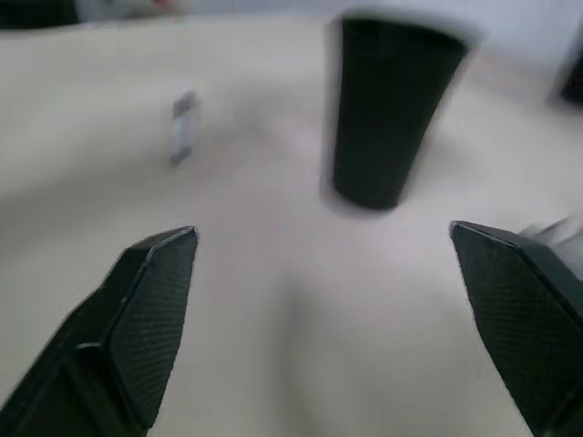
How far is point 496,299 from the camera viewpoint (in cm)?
7.8

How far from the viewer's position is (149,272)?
0.224 feet

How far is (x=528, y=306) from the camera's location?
0.067 m

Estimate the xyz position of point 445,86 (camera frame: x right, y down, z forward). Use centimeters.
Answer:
(8.6, -7.1, 19.2)

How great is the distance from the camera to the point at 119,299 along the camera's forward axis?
0.198ft

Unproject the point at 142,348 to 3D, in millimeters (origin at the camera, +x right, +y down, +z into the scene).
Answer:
(-26, 24, 65)

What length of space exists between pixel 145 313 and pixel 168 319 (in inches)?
0.47

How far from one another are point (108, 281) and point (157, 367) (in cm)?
2.0

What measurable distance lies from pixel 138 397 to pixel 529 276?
0.246ft

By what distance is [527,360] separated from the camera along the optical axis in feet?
0.222

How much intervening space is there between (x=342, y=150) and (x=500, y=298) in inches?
6.52

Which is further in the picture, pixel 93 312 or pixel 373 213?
pixel 373 213

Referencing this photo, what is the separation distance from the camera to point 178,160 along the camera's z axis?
0.964ft

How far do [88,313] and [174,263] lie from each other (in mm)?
25

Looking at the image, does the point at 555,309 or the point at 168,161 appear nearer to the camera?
the point at 555,309

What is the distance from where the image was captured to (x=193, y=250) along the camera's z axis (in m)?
0.101

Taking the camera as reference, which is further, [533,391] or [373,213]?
[373,213]

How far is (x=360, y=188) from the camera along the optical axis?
0.780 feet

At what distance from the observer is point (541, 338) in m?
0.064

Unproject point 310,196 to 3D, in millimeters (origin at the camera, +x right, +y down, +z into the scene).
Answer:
(18, -16, 273)
